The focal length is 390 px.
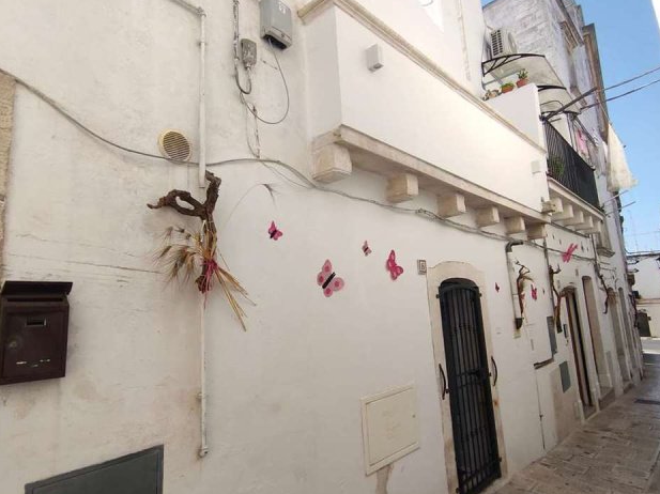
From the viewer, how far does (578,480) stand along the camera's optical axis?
17.3 ft

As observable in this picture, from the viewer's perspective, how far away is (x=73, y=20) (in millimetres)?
2041

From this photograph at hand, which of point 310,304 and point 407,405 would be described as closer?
point 310,304

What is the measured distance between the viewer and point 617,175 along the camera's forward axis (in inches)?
459

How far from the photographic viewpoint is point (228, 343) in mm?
2474

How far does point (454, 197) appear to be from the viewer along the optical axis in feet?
15.3

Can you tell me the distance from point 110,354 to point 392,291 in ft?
8.56

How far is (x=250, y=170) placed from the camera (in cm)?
282

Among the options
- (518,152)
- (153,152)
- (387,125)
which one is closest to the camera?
(153,152)

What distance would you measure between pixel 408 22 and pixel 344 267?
4.12 m

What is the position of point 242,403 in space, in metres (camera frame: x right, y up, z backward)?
(-0.57, -1.01, -2.49)

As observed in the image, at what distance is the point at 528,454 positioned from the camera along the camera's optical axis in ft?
18.8

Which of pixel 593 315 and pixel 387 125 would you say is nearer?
pixel 387 125

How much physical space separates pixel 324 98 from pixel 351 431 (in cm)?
278

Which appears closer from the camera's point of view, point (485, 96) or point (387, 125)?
point (387, 125)

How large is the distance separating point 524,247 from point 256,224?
18.7ft

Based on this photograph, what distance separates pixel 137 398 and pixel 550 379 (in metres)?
6.79

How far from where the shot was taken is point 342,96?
3.22 metres

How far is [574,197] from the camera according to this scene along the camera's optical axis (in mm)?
8631

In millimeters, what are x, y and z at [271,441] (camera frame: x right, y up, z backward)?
(-404, -1310, -2625)

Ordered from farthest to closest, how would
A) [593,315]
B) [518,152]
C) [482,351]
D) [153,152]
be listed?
[593,315]
[518,152]
[482,351]
[153,152]

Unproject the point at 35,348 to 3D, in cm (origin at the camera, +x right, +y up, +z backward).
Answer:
(-130, -44, -164)

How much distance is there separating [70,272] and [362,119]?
2.49 meters
